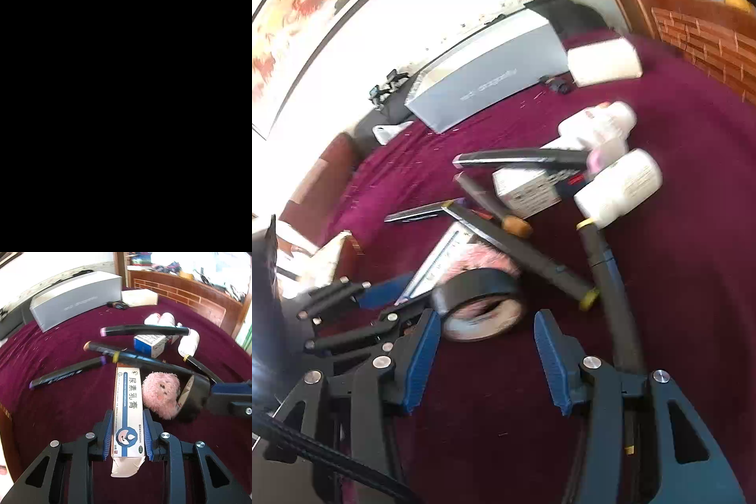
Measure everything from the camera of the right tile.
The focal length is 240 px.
Tell me the distance from the camera to the point at [469, 104]. Measure in centimeters. No need to be exact. -> 37 cm
Length of the straight line joining the point at [409, 226] and the point at [374, 229]? Measure in centimeters. No need to be exact. -> 11 cm
Which object lies further away from the lens, the point at [500, 341] or the point at [374, 229]? -> the point at [374, 229]
